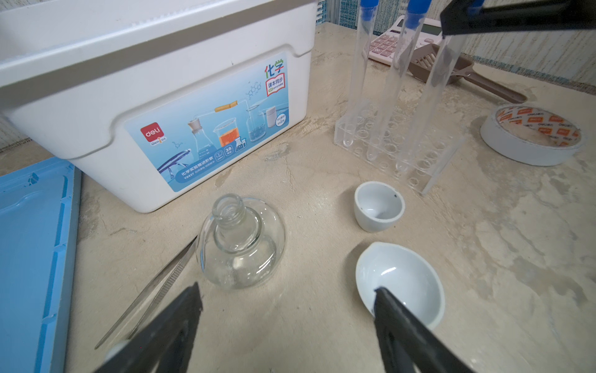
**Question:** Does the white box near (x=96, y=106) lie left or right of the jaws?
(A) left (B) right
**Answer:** (A) left

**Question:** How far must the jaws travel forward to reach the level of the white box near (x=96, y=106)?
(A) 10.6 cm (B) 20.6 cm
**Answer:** (A) 10.6 cm

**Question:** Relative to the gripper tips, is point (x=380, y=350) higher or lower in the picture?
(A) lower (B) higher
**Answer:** (A) lower

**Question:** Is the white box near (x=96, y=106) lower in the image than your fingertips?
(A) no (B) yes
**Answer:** (A) no

